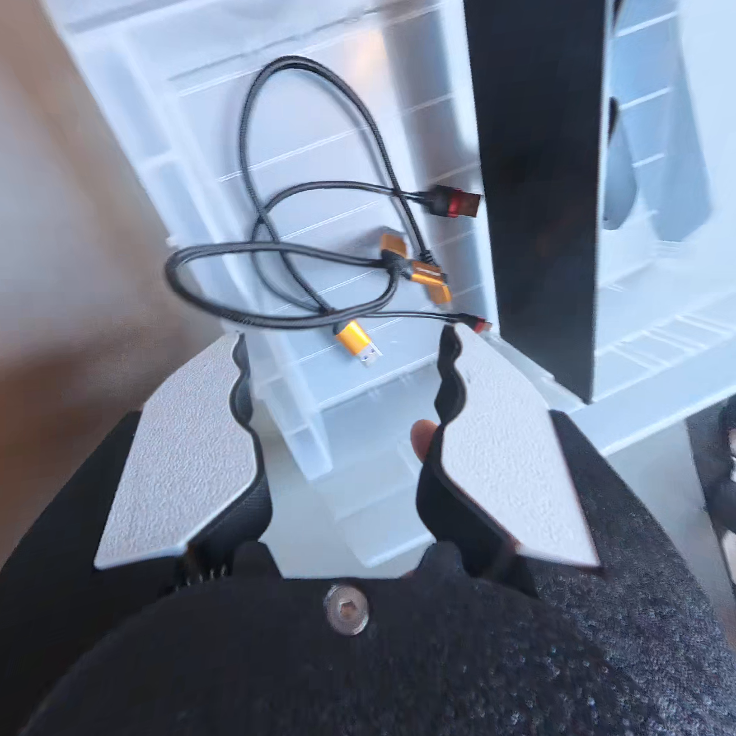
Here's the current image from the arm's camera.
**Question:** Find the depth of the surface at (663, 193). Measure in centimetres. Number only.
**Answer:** 25

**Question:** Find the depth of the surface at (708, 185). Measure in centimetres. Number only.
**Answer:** 26

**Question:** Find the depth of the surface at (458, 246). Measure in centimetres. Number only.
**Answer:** 22

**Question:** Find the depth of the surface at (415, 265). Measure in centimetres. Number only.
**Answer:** 20

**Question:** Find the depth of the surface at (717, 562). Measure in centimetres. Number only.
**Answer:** 64

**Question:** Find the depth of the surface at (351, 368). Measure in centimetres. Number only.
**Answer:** 23

